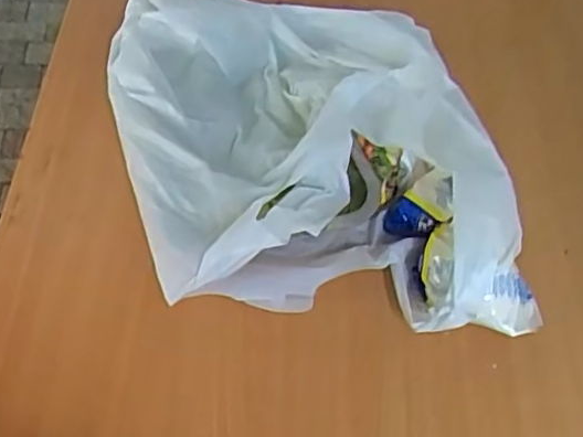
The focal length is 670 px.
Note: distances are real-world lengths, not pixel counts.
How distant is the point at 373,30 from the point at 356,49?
2.4 centimetres

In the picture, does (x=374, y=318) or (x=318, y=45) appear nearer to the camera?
(x=374, y=318)

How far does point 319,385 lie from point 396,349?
6.6 cm

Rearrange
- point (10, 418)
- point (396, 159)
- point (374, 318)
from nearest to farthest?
point (10, 418) → point (374, 318) → point (396, 159)

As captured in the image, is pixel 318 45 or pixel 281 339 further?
pixel 318 45

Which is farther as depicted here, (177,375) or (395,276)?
(395,276)

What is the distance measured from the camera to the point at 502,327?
511mm

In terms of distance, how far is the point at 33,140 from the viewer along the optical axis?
61.5 cm

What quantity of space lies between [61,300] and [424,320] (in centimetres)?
27.7

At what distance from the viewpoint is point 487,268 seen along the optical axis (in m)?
0.51

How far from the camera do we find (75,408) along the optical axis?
470mm

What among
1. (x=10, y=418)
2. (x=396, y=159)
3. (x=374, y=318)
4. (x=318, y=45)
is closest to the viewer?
(x=10, y=418)

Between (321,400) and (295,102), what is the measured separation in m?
0.28

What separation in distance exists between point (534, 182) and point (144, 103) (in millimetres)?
369

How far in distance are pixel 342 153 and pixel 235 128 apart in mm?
108

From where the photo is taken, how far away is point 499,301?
0.51 meters

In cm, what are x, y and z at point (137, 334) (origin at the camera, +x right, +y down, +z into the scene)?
(-11.5, 8.7, 49.7)

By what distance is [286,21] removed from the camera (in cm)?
64.7

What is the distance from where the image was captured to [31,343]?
49.2cm

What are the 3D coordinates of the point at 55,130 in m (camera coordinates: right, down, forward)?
(-0.217, -0.081, 0.618)

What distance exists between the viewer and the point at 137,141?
1.882 ft

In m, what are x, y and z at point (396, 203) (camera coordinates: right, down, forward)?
(0.092, -0.013, 0.589)

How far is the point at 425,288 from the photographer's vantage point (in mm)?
529
